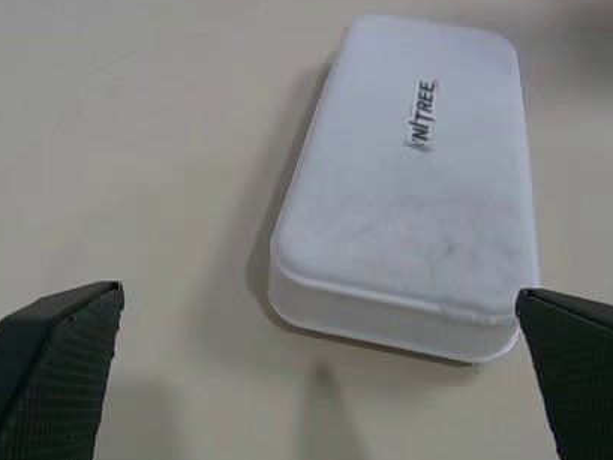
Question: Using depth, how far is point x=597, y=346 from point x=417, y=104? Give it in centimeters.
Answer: 14.0 cm

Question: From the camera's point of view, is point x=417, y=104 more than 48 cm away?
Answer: no

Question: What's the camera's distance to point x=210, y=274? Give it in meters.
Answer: 0.191 m

